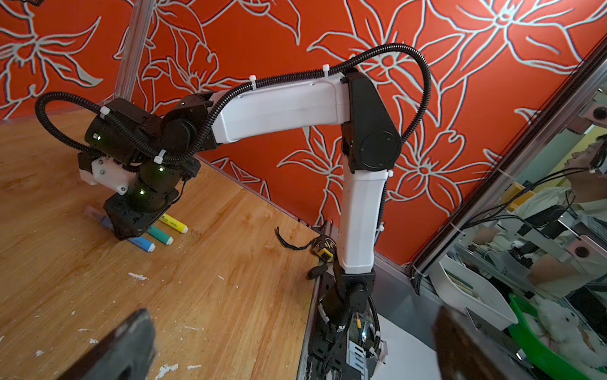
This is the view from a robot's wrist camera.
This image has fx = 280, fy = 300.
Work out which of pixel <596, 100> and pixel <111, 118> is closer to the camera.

Pixel <111, 118>

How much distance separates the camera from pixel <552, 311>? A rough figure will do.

Roughly 116 cm

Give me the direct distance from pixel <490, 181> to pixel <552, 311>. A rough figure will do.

Roughly 76 cm

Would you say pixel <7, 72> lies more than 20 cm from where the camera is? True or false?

True

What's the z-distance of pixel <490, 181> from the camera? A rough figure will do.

Roughly 75 cm

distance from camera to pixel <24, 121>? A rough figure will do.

Roughly 55 cm

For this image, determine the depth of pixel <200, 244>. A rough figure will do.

Roughly 56 cm

